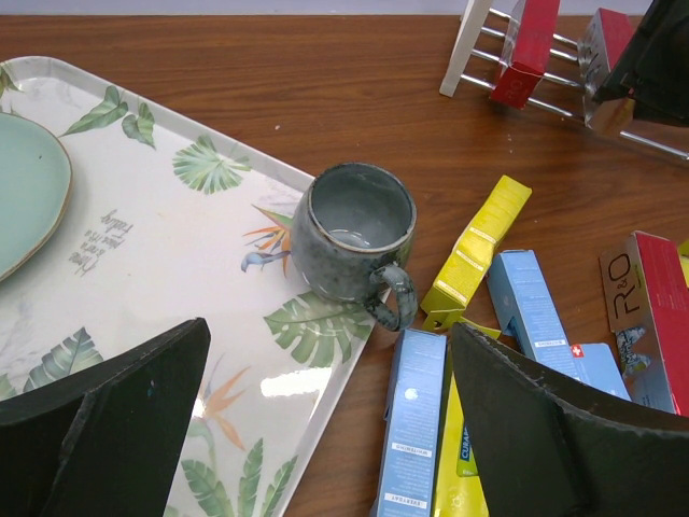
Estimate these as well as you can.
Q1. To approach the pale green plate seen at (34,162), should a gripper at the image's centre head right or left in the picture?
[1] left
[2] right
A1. [1] left

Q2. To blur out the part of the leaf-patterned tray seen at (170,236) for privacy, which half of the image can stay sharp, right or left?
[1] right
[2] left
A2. [1] right

